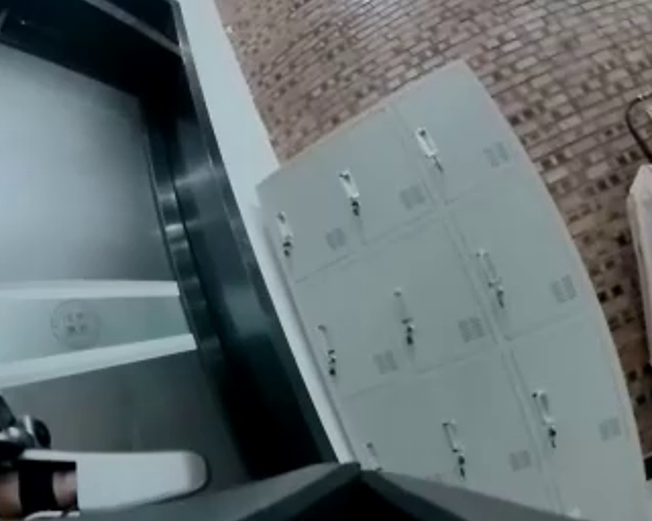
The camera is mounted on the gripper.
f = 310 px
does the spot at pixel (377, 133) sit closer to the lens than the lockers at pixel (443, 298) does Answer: no
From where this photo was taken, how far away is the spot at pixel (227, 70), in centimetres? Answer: 183
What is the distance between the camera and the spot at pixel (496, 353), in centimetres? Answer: 78
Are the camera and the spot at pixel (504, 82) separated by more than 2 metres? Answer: no
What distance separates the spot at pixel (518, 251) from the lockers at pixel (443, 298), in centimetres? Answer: 26
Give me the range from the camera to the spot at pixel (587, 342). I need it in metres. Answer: 0.66
